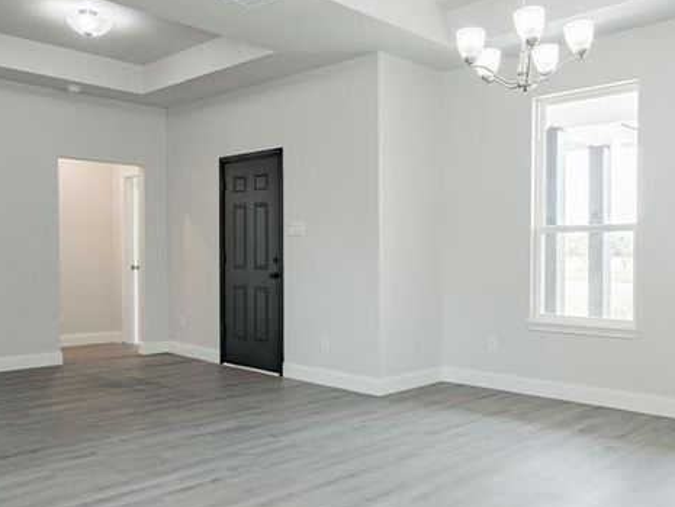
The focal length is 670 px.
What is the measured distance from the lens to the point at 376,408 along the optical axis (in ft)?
17.0

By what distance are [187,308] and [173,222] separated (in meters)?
1.05

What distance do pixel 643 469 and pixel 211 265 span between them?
17.6 feet

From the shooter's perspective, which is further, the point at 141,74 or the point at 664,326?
the point at 141,74

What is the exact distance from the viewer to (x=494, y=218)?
5816 mm

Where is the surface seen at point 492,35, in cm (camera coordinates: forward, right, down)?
(518, 123, -170)

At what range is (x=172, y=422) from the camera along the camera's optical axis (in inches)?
194

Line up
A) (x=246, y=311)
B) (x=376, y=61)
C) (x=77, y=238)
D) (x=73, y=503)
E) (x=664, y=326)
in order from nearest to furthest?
1. (x=73, y=503)
2. (x=664, y=326)
3. (x=376, y=61)
4. (x=246, y=311)
5. (x=77, y=238)

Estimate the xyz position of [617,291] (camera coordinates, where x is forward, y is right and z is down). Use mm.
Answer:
(5053, 2212, 298)

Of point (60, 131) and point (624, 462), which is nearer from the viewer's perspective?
point (624, 462)

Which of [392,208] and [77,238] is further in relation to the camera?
[77,238]

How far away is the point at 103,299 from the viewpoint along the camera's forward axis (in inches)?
378

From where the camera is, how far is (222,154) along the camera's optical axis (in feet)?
24.9

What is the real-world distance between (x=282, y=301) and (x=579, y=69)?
350 centimetres

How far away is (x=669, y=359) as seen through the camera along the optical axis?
4642mm

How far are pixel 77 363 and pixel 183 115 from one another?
3.02 meters

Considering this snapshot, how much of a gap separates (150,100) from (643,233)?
562 centimetres

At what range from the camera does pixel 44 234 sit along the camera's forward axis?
7.60m

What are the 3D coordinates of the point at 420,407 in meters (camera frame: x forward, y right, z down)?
(5.16, 0.65, 1.20)

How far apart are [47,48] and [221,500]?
17.5 ft

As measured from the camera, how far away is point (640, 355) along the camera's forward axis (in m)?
4.81

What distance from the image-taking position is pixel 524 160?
561 cm

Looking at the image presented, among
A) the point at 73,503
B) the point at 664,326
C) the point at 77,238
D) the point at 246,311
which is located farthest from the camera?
the point at 77,238
